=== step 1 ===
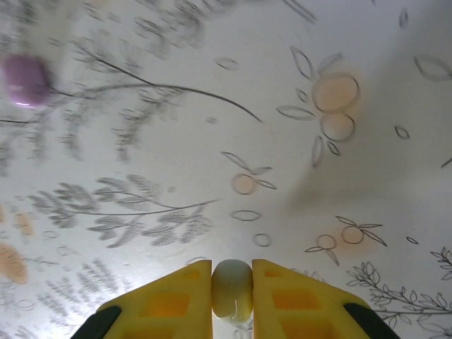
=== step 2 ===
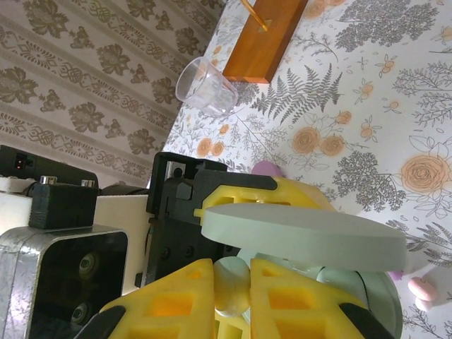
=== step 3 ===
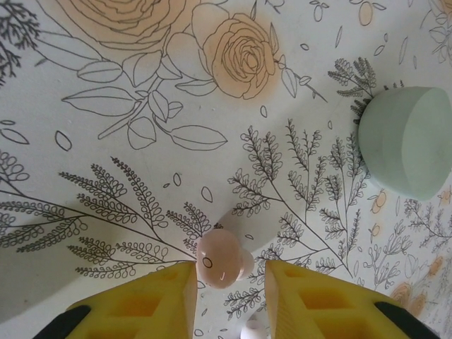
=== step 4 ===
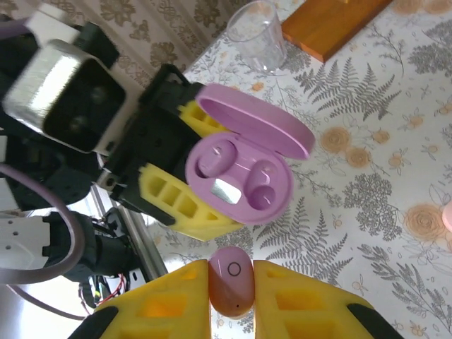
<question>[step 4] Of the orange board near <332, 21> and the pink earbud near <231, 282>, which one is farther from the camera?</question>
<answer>The orange board</answer>
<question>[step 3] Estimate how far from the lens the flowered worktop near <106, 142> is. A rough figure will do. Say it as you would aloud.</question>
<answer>Seventy-eight millimetres</answer>
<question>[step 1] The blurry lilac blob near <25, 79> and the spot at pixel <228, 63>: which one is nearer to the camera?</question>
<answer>The spot at pixel <228, 63></answer>
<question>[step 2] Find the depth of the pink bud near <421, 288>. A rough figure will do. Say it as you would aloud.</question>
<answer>Two hundred thirty-seven millimetres</answer>
